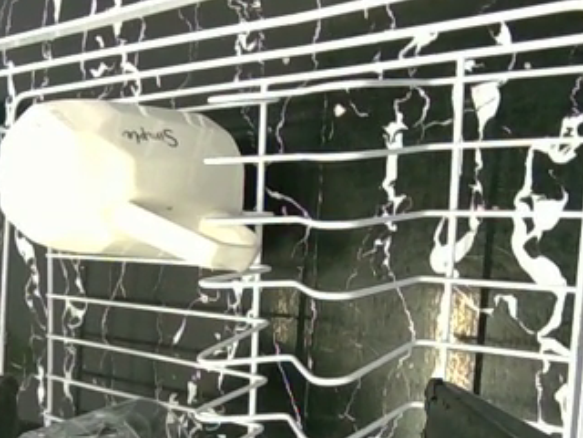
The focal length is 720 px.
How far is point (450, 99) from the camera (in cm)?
34.7
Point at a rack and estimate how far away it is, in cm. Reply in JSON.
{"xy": [485, 48], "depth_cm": 33.5}
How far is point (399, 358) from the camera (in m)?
0.365
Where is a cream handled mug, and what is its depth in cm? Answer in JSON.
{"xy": [101, 177], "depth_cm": 32.7}
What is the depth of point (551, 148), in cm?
31.8
